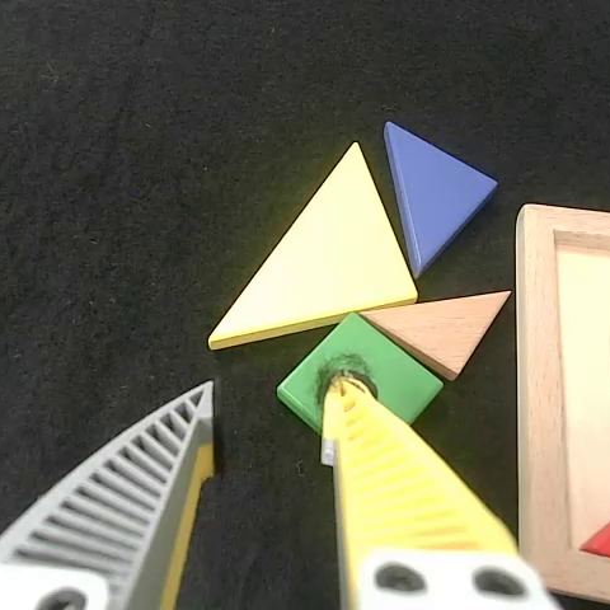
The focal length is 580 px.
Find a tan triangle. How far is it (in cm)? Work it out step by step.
Location: (441, 333)
Edge pixels: (435, 301), (446, 378)
Apparent size = sqrt((446 - 435)^2 + (378 - 301)^2) = 78 px
Physical size: about 2.4 cm
Distance = focal length * physical size / apparent size = 580 * 2.4 / 78 = 17.8 cm
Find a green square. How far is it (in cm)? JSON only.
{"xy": [356, 346], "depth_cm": 17.2}
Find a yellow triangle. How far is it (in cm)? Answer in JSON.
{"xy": [336, 266], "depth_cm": 18.7}
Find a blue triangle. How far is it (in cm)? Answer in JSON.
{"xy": [441, 191], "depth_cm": 20.0}
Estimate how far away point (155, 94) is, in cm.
23.8
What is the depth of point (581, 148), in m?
0.214
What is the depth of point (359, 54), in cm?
24.5
